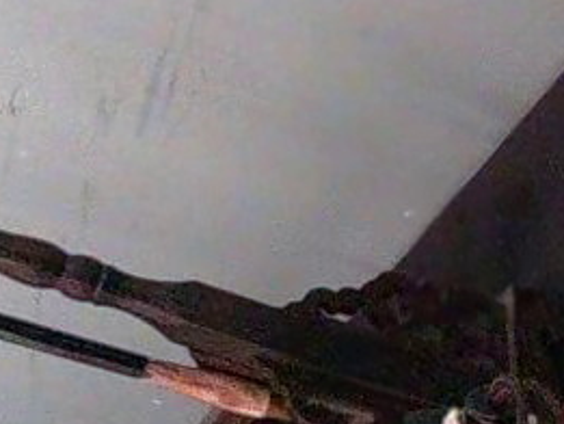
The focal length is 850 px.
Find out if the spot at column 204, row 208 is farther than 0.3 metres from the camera yes
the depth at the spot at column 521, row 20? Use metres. Somewhere near 0.354 metres.
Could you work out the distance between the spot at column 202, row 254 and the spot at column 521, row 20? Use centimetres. 24.4 centimetres
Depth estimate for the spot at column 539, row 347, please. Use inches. The camera is 11.6 inches from the spot at column 539, row 347.
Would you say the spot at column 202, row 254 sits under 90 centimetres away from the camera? yes
